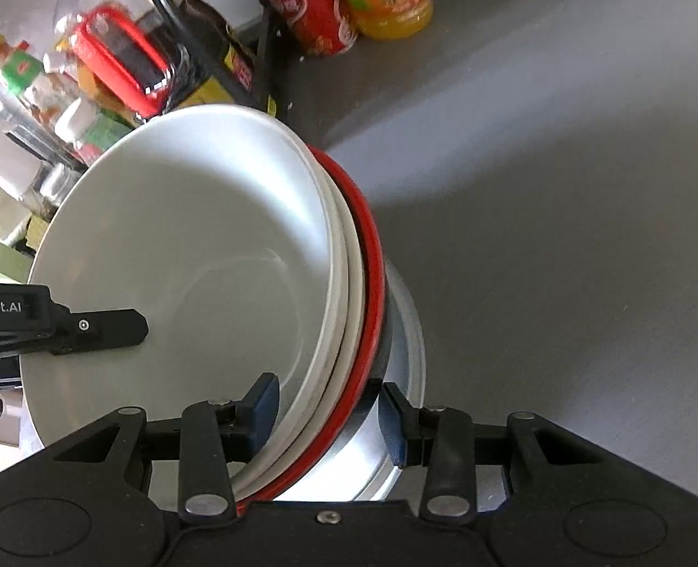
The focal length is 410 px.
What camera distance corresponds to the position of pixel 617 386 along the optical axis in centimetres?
17.9

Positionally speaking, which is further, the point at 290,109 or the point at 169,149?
the point at 290,109

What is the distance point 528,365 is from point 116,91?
31.5 centimetres

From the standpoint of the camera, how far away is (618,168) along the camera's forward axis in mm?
220

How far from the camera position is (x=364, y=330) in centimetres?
11.1

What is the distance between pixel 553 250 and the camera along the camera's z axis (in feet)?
0.72

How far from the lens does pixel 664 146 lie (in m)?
0.21

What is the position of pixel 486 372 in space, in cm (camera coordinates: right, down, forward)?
(7.5, 4.8, 21.0)

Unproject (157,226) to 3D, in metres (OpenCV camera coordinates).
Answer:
(-0.090, -0.027, 0.176)

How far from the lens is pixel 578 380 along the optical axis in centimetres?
18.9

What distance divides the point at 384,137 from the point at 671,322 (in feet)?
0.79

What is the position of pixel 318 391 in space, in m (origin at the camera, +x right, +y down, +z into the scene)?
(-0.008, 0.027, 0.101)

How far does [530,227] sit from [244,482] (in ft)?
0.70

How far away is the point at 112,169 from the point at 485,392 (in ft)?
0.70

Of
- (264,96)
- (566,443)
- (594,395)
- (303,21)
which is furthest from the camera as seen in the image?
(303,21)

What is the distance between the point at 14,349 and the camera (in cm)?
11.7

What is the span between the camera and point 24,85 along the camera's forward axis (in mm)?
251

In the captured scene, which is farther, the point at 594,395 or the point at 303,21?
the point at 303,21

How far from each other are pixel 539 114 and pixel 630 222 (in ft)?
0.35

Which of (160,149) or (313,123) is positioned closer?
(160,149)

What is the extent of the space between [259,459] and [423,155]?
24.4 centimetres

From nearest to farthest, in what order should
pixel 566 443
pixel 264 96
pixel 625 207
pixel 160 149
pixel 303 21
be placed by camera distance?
1. pixel 566 443
2. pixel 160 149
3. pixel 625 207
4. pixel 264 96
5. pixel 303 21

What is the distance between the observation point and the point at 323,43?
359mm
